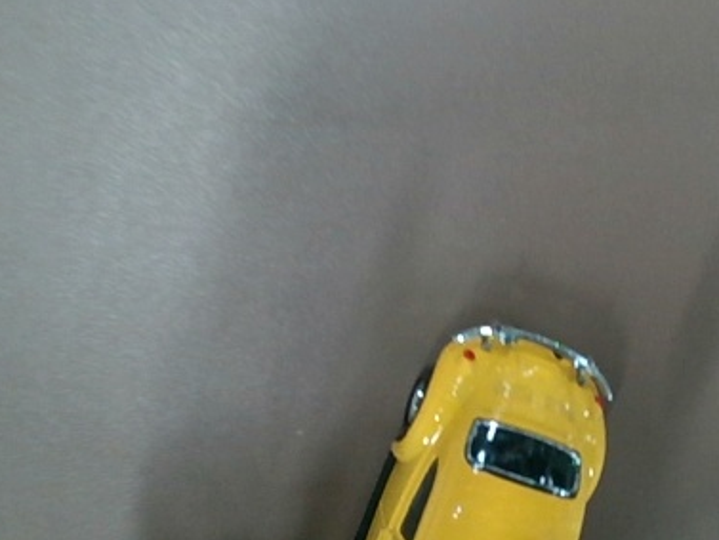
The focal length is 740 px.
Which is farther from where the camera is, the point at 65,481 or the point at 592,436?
the point at 65,481

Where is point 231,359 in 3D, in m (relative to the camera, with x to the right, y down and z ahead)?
(-0.029, 0.021, 0.175)

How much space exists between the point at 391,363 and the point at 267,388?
3.0 cm

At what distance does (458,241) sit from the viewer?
17.3 centimetres

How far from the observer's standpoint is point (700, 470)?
0.178m

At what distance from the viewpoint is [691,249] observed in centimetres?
17.3

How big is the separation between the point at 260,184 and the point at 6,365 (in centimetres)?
7.0

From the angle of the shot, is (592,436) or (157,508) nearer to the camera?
(592,436)

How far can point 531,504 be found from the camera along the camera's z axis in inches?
5.73

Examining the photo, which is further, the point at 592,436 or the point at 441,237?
the point at 441,237

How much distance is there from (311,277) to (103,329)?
0.048m

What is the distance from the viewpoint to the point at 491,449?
148mm

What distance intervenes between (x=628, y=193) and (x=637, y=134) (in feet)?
0.045

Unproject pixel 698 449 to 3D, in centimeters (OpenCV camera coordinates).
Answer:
(8.7, 4.6, 17.8)

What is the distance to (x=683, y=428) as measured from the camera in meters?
0.177

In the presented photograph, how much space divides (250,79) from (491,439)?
0.094 meters

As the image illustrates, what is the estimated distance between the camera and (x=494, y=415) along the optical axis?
150 millimetres

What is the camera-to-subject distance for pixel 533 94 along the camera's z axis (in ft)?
0.558

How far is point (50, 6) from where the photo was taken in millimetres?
168

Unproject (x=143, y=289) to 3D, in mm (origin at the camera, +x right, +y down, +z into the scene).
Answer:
(-48, 5, 173)
